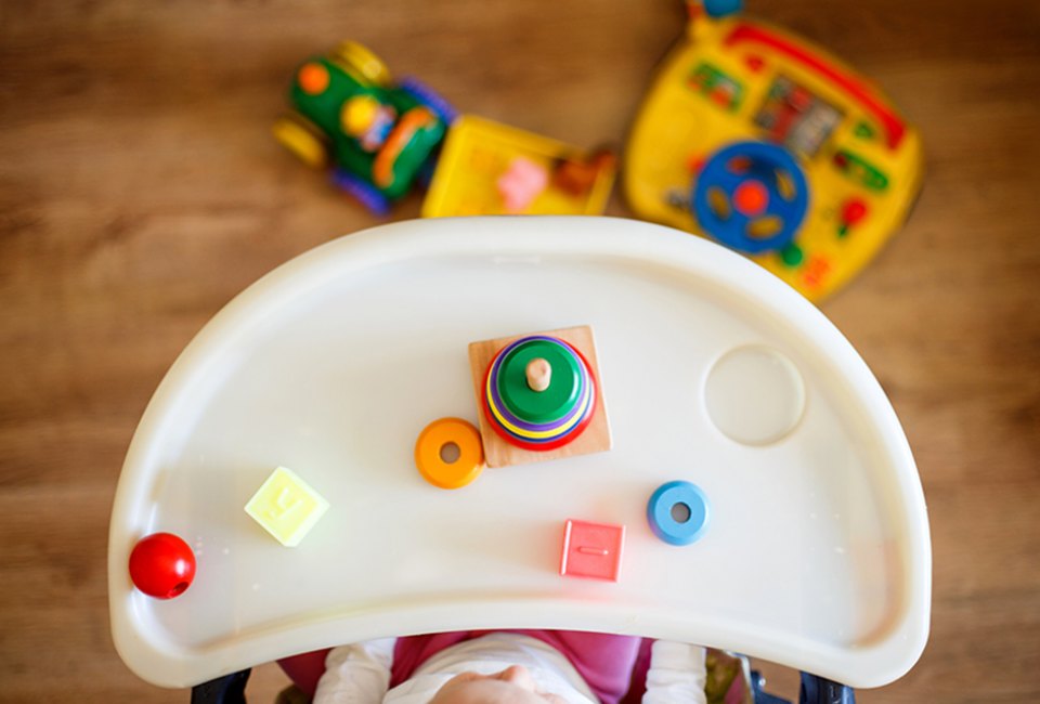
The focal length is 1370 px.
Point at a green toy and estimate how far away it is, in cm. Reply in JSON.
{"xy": [364, 124], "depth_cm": 121.9}
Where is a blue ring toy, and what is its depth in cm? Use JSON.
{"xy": [761, 172], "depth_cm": 124.2}
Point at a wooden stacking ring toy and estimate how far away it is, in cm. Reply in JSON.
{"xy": [540, 393], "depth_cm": 86.4}
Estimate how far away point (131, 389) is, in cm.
126.5
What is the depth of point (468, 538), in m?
0.894
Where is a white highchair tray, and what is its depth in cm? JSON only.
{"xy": [505, 529], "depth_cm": 89.4}
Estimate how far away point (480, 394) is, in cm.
89.6
